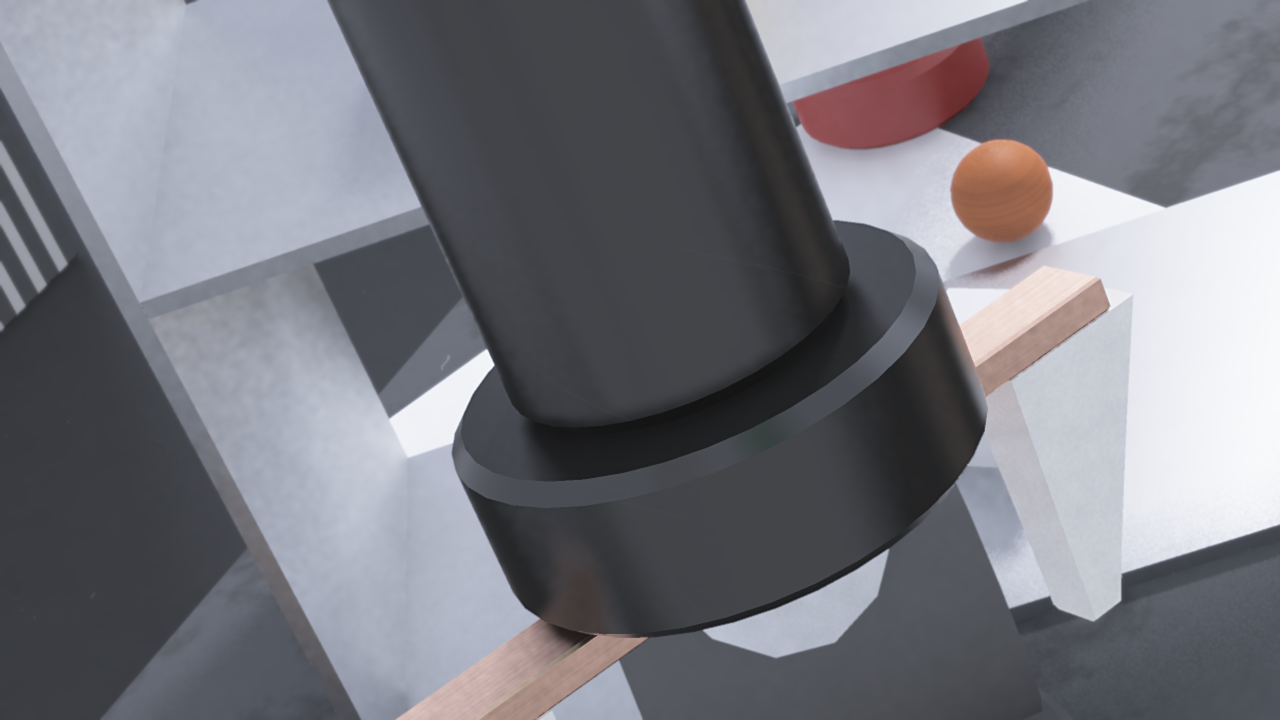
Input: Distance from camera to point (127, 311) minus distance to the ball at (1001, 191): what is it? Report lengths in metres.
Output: -0.26 m
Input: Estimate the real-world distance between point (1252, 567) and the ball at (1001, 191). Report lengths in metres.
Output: 0.24 m
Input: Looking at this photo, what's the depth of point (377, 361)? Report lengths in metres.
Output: 2.92 m
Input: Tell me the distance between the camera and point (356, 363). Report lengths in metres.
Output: 1.24 m
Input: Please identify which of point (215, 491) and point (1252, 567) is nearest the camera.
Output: Point (1252, 567)
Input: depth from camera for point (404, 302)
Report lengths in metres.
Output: 3.00 m
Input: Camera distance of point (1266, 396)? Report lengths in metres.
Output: 1.11 m
